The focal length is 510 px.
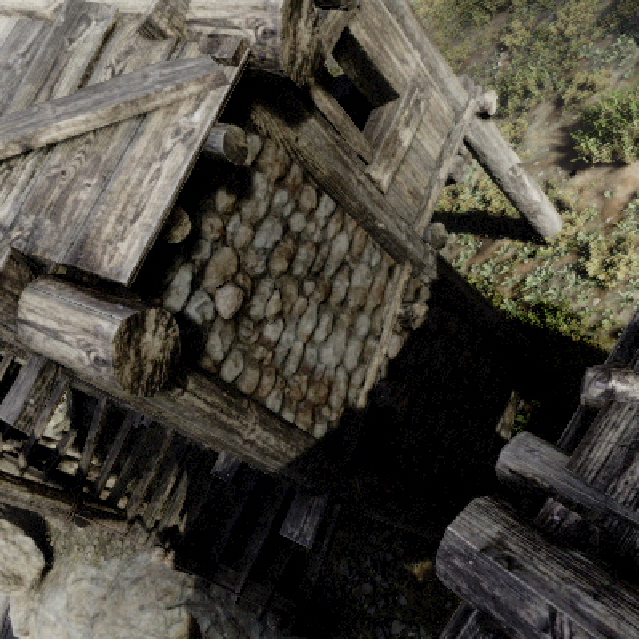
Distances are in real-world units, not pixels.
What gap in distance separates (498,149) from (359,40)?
2.65 m

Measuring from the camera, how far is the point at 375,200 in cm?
539

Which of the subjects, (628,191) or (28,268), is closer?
(28,268)

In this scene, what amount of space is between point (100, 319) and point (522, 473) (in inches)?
96.3

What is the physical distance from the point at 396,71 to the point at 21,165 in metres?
3.92

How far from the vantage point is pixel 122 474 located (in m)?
9.17

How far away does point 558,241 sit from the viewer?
837 cm

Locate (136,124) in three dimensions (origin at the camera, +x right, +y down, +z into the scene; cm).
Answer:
(-133, -140, 391)

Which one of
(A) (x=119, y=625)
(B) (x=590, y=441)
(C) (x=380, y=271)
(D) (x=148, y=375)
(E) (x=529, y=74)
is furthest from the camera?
(A) (x=119, y=625)

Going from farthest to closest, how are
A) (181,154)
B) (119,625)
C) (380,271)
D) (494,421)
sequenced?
(119,625) → (494,421) → (380,271) → (181,154)

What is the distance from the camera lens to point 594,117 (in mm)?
8780

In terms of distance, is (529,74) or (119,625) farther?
(119,625)

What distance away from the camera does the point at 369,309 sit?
552cm

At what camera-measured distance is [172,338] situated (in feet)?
11.0

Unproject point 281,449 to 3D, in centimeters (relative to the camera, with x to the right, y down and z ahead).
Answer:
(-35, 121, 460)

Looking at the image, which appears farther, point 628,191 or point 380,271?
point 628,191

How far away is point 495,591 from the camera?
1606 millimetres

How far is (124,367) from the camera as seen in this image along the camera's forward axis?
307 centimetres

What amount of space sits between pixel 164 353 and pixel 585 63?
10.4m

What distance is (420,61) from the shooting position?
623 centimetres

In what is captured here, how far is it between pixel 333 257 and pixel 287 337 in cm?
98

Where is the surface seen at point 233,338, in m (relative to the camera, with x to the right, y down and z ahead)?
(-0.76, 0.19, 4.49)

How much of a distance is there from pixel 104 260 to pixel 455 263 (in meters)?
7.41
